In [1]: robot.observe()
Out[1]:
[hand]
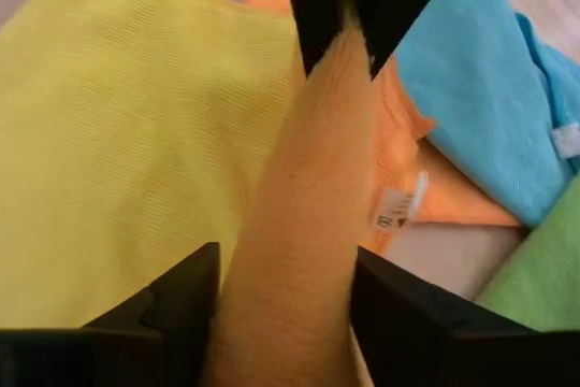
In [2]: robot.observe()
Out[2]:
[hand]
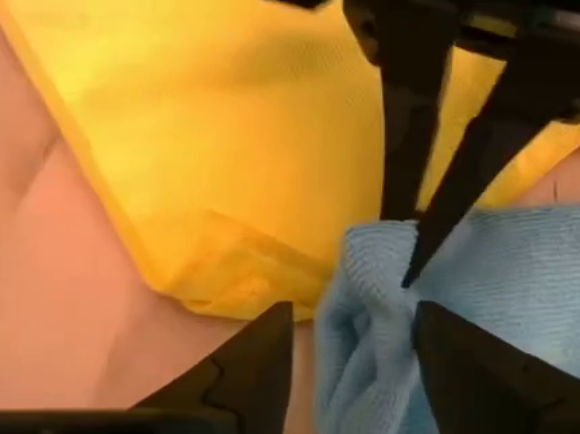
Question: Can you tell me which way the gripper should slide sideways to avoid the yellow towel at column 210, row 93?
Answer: Right

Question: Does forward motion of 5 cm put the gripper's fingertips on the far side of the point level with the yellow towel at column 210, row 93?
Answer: No

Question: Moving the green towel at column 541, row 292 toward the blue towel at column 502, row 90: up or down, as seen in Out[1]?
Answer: Up

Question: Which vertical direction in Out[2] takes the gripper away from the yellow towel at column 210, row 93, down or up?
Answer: Down

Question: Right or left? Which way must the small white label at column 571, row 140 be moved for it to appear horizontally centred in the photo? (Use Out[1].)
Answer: Left

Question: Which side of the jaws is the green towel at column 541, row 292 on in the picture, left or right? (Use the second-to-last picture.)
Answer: Right

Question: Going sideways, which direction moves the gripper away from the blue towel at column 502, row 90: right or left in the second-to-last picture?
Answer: Left

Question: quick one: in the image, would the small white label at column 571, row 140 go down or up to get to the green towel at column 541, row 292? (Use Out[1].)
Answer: Down

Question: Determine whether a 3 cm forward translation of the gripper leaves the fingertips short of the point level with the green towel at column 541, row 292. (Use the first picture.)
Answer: Yes

